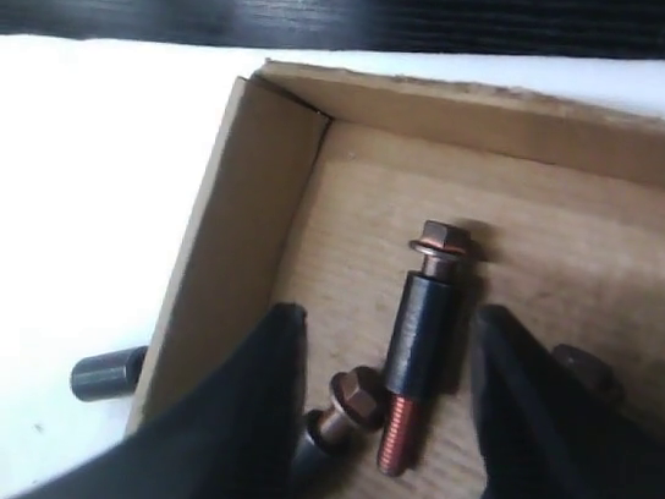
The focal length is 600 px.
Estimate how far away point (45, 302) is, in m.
0.292
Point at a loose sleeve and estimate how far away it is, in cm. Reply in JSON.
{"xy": [108, 373], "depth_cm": 23.9}
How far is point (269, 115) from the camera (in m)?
0.205
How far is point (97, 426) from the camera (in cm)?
25.8
